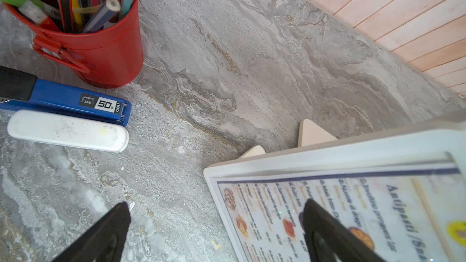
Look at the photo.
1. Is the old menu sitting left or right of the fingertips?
Right.
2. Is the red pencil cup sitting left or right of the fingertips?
Left.
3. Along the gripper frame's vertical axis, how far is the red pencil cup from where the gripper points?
Up by 5.2 centimeters.
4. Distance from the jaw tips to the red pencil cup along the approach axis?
11.0 centimeters.
